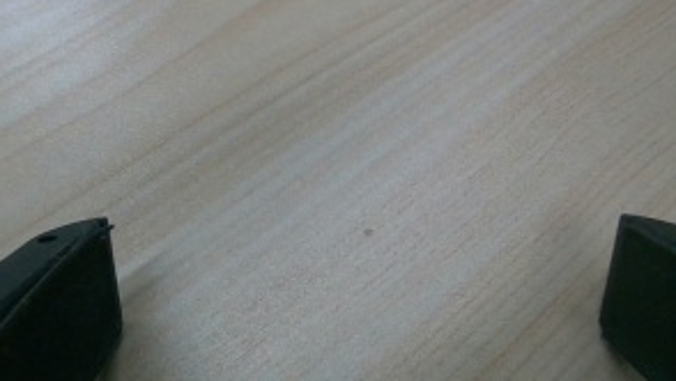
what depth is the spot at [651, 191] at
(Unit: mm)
116 millimeters.
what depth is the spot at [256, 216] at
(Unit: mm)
109 millimeters.
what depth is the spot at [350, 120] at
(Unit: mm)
122 millimeters.
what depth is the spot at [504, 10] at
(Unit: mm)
141 millimeters.
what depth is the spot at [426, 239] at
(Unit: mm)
108 millimeters.
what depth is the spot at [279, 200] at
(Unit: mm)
111 millimeters.
